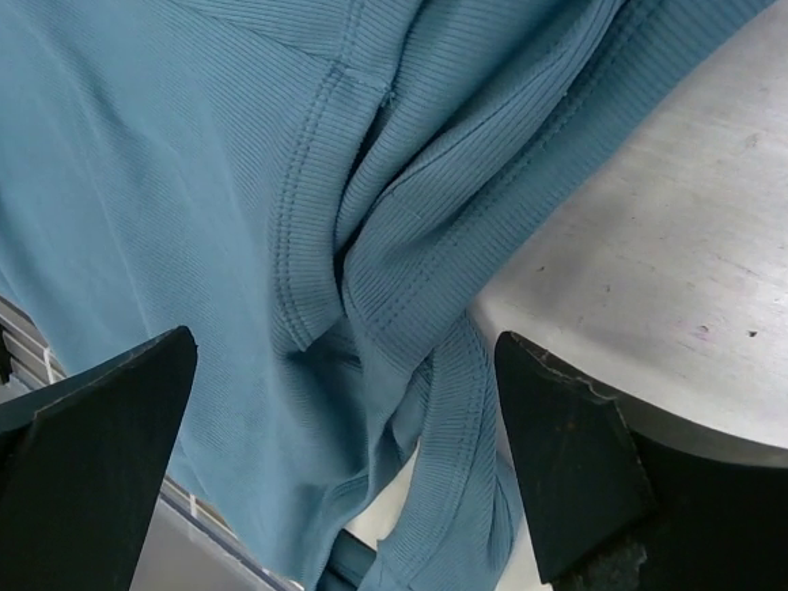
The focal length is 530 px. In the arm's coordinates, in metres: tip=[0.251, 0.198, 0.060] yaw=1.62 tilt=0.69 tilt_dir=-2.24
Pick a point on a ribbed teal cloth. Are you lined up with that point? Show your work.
Ribbed teal cloth: pixel (279, 154)
Where the gripper would land if it went straight down: (378, 316)
Gap right in the image ≈ -0.037 m
Gap up in the image ≈ 0.045 m
Image right, in the arm's axes = (cos(yaw), sin(yaw)) = (cos(1.62), sin(1.62)) = (-0.049, 0.999)
Image up, in the arm's axes = (-sin(yaw), cos(yaw)) = (-0.999, -0.049)
Move = gap right · image right + gap up · image up = -0.037 · (-0.049, 0.999) + 0.045 · (-0.999, -0.049) = (-0.043, -0.039) m
New position = tip + move = (0.251, 0.198) + (-0.043, -0.039) = (0.208, 0.159) m
Distance to move = √((-0.043)² + (-0.039)²) = 0.058 m
Lined up (within 0.02 m)? 0.058 ≥ 0.02, so no
